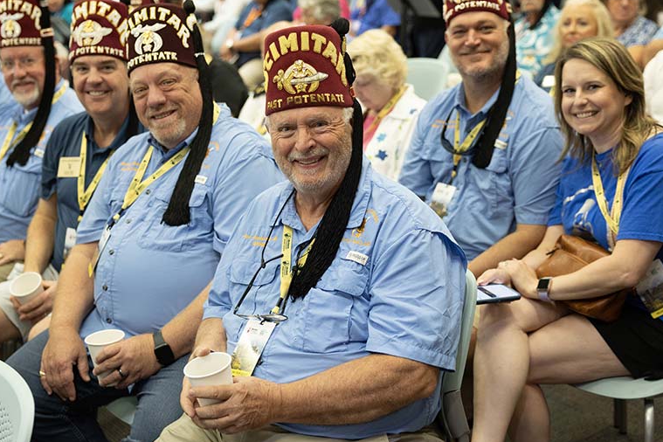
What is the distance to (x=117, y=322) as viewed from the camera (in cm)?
272

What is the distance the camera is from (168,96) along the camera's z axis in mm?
2769

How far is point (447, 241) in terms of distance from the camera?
2.02 metres

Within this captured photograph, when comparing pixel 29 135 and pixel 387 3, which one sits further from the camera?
pixel 387 3

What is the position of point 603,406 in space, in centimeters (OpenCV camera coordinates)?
(103, 70, 331)

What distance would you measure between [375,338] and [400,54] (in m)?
2.05

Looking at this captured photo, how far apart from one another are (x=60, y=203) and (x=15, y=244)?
423 mm

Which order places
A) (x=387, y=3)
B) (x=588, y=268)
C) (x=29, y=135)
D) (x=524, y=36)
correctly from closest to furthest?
(x=588, y=268) < (x=29, y=135) < (x=524, y=36) < (x=387, y=3)

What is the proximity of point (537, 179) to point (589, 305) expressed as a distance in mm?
548

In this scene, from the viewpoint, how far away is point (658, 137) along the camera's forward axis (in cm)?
242

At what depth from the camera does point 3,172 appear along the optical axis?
3.74 m

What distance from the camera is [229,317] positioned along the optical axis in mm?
2217

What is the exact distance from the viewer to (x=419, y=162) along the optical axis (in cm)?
317

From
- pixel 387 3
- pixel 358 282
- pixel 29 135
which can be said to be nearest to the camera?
pixel 358 282

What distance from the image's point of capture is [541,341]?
247cm

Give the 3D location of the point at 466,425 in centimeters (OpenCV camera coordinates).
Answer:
(33, 51, 215)

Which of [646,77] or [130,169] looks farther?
[646,77]

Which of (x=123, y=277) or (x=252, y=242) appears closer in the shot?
(x=252, y=242)

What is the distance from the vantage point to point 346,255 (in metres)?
2.03

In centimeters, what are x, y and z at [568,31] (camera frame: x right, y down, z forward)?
(128, -102, 467)

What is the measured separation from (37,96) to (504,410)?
254 centimetres

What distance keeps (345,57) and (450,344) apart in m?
0.76

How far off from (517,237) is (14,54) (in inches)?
92.6
